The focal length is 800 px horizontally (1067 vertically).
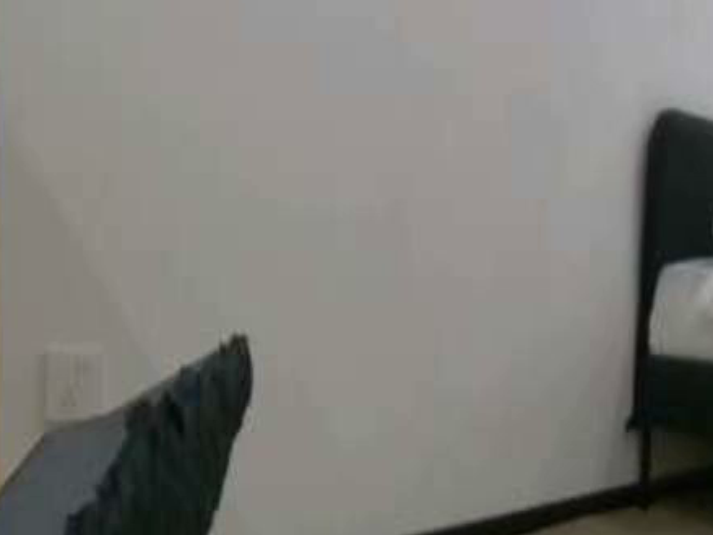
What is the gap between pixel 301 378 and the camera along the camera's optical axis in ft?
5.167

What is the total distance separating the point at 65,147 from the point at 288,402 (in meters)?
0.497

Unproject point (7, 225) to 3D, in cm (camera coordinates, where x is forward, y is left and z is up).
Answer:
(133.5, 51.6, 4.3)

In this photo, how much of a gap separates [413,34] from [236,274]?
20.81 inches

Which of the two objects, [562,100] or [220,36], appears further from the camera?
[562,100]

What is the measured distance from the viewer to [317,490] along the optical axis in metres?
1.595

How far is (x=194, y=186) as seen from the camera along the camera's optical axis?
146.9cm

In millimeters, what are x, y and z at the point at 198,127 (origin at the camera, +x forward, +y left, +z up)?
(1472, 261, 178)

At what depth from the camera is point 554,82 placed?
1.894 meters

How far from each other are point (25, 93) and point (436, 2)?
791mm

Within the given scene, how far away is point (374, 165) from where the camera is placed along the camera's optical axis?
5.399 feet

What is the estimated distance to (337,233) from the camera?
160.9 cm

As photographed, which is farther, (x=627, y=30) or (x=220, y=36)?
(x=627, y=30)

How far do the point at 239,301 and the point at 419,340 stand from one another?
1.317ft

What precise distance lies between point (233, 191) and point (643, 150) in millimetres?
1151

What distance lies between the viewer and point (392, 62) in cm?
165.9

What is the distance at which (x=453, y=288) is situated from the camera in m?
1.758

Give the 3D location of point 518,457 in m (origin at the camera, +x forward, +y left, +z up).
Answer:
(1.868, -0.394, -0.343)

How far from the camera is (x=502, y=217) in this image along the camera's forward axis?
71.69 inches

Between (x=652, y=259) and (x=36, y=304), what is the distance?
1.473 m

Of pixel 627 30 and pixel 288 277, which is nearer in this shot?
pixel 288 277
